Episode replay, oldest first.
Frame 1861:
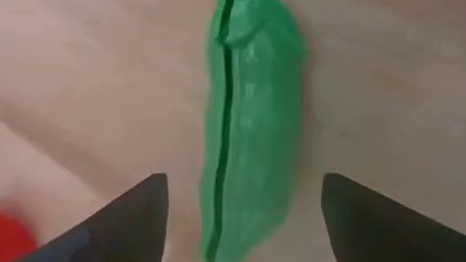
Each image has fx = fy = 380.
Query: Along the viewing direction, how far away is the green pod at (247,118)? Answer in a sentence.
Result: I'd estimate 12.3 centimeters.
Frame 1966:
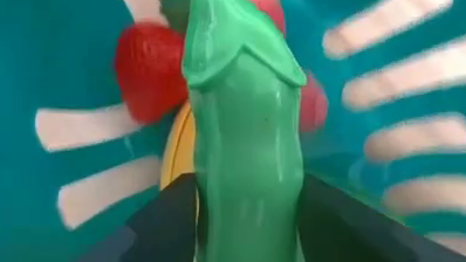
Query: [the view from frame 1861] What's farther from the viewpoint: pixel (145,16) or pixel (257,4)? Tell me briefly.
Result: Probably pixel (145,16).
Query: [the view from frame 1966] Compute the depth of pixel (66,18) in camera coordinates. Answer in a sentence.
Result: The depth is 12.3 centimeters.
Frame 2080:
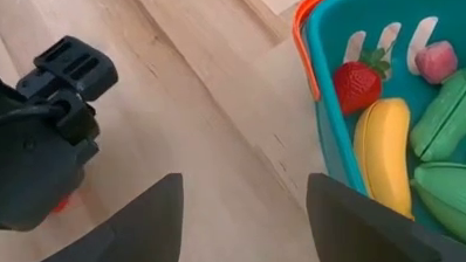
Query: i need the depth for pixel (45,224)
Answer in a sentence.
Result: It's about 30.2 centimeters away.
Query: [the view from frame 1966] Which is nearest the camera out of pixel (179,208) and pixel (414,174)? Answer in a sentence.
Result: The closer one is pixel (179,208).
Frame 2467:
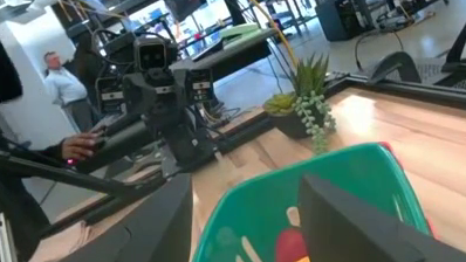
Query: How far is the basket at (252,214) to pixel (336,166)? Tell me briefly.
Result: Just about 9.5 centimeters.
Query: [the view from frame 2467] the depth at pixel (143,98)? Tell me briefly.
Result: Approximately 55.3 centimeters.
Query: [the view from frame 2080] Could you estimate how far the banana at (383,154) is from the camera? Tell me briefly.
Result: Close to 26.4 centimeters.
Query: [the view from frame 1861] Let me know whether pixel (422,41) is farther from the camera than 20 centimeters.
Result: No.
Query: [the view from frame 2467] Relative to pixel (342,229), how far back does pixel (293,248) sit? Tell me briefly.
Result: 28.6 centimeters behind.
